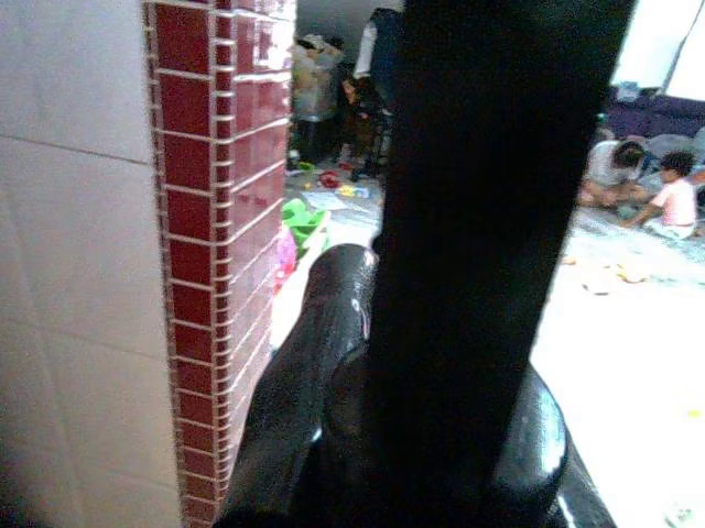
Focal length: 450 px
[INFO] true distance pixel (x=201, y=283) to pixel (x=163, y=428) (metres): 0.24
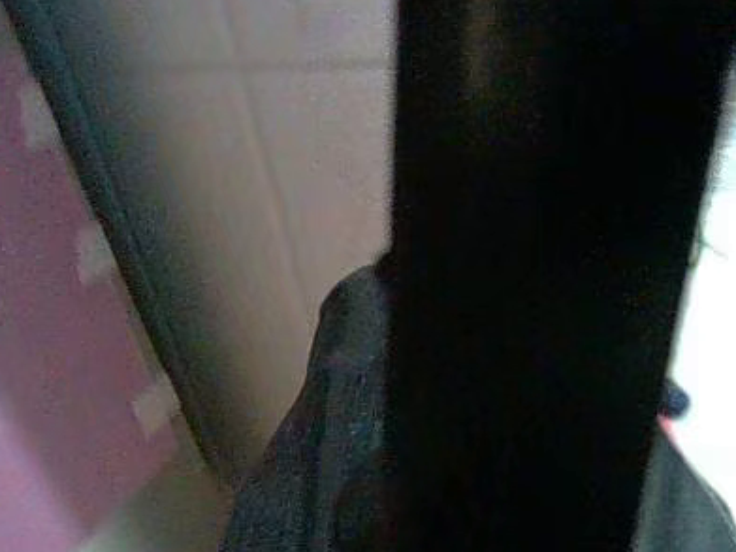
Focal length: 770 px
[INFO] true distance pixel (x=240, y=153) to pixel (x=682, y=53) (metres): 0.58
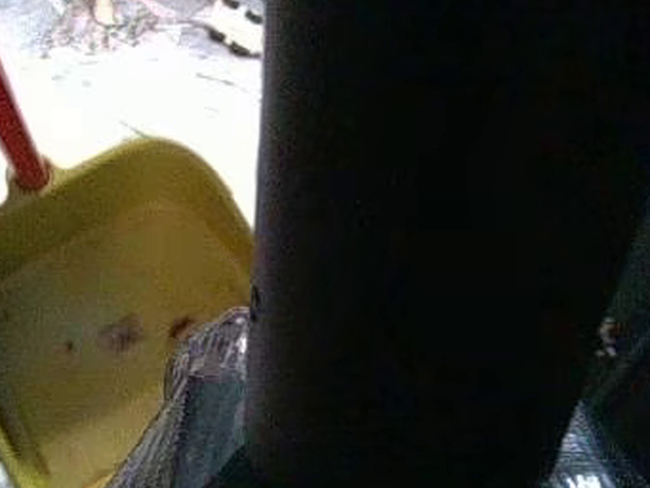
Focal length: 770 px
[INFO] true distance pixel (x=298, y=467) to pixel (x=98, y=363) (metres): 0.59
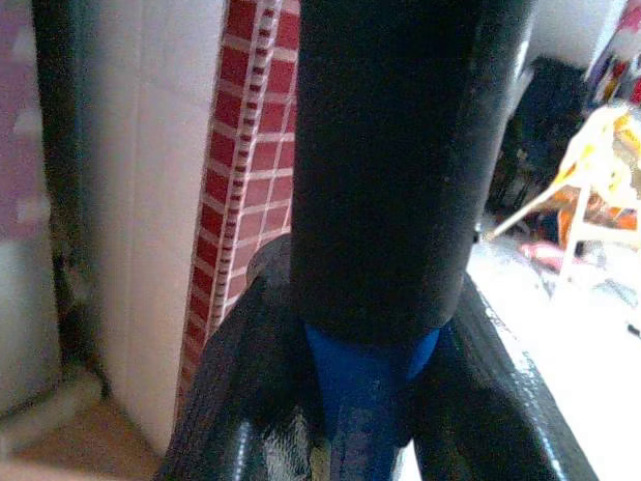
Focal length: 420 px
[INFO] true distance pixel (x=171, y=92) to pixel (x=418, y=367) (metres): 0.61
